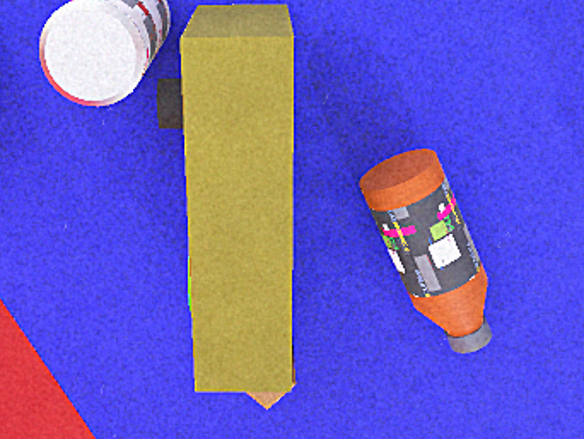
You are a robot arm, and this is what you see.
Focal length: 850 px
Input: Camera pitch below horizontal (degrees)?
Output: 68°
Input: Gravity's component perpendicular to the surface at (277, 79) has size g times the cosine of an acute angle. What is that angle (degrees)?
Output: 0°
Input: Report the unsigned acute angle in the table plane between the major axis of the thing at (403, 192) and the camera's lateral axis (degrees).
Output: 66°
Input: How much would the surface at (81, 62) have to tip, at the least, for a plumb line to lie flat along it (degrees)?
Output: 90°
